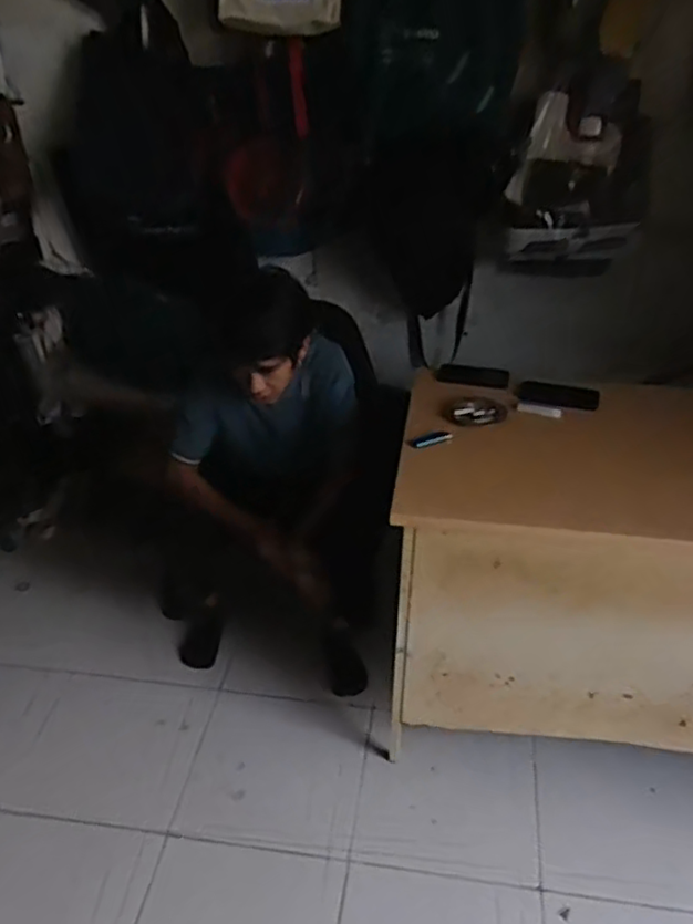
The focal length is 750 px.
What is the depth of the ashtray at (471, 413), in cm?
155.0
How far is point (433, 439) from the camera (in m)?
1.47
